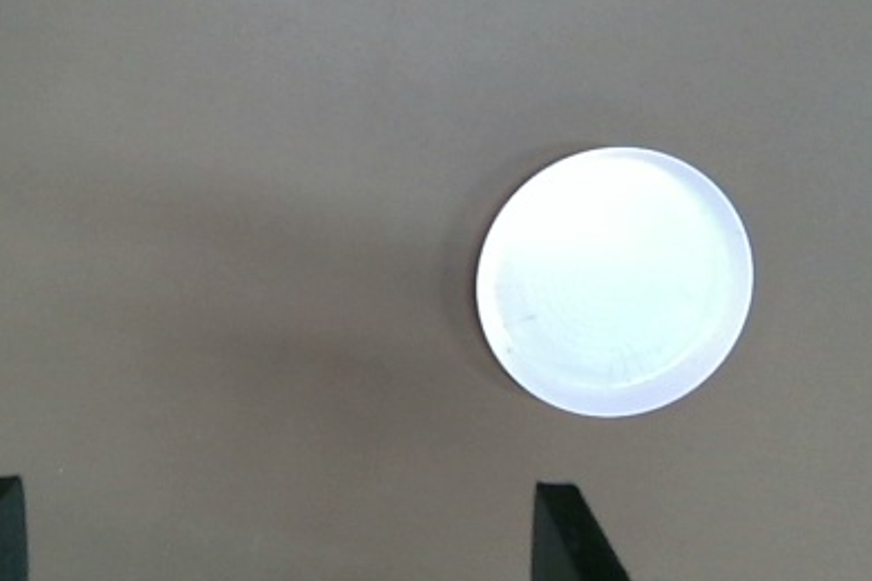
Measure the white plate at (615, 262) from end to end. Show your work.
Physical span ≈ 18.4 cm
Edge pixels: (554, 402), (675, 160)
Span in pixels = √((675 - 554)² + (402 - 160)²) = 271 px
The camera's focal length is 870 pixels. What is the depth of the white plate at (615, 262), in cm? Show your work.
Distance from the camera = focal length × physical span / span in pixels = 870 × 18.4 / 271 = 59.1 cm
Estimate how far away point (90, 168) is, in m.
0.586
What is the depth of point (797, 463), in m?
0.615
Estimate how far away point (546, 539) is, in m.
0.139
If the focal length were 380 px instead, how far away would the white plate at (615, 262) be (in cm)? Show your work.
Distance from the camera = focal length × physical span / span in pixels = 380 × 18.4 / 271 = 25.8 cm
